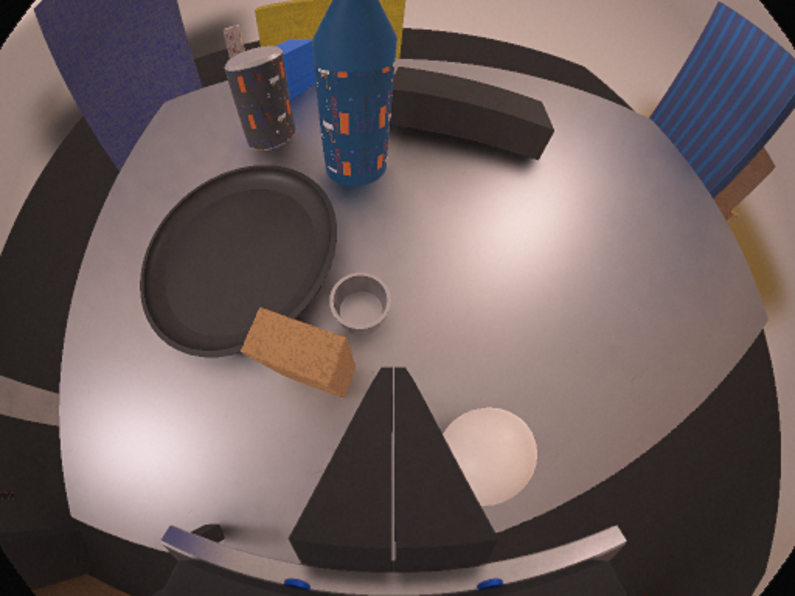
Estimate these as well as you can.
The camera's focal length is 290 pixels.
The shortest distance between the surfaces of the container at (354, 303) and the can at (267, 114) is 21.9 cm.
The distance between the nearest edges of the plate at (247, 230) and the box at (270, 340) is 0.7 cm.
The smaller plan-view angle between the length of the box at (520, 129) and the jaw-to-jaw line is 10 degrees.
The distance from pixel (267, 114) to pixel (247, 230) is 14.1 cm.
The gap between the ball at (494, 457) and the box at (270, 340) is 7.0 cm.
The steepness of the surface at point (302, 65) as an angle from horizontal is 90 degrees.
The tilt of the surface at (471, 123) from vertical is 0 degrees.
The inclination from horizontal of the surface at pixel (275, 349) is 0 degrees.
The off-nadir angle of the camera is 24 degrees.
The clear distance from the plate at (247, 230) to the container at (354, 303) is 1.1 cm.
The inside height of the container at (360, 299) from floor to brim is 2.2 cm.
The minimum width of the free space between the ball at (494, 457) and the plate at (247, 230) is 13.1 cm.
